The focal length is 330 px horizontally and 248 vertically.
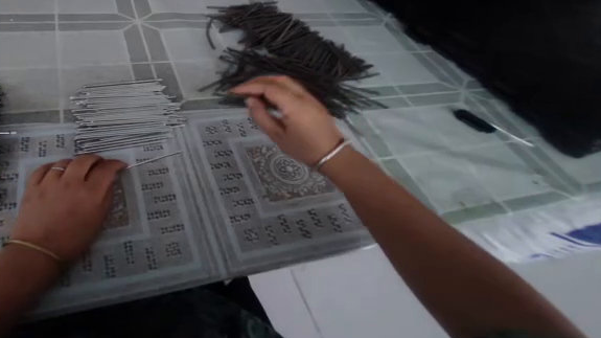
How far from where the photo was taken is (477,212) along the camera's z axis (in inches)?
22.14

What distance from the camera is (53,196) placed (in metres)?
0.26

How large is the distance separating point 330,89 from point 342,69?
6.4 cm

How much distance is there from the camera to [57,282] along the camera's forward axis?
277 millimetres

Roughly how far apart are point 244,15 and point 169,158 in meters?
0.38

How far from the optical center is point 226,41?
20.31 inches

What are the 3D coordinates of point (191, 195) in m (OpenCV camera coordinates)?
(-0.118, 0.043, 0.375)

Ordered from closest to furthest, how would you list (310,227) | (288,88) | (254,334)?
(288,88), (310,227), (254,334)

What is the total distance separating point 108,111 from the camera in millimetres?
362

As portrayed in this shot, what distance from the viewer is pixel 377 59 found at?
64.7 centimetres

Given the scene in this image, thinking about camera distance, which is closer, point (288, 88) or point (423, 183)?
point (288, 88)

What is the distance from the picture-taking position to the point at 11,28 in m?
0.34

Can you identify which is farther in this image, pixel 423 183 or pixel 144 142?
pixel 423 183

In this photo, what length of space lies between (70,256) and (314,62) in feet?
1.61

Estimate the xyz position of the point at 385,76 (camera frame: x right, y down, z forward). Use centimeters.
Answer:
(14.8, -21.6, 63.5)

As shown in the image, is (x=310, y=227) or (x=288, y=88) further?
(x=310, y=227)

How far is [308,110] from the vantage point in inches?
13.35

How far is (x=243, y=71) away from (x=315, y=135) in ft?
0.76

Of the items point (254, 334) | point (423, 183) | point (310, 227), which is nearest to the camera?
point (310, 227)

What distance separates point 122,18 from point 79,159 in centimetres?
36.5

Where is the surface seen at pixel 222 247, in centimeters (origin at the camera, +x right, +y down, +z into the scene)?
(-8.1, 10.6, 37.1)

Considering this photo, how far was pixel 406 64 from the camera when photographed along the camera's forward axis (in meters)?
0.68

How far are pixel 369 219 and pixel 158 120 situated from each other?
0.866 feet
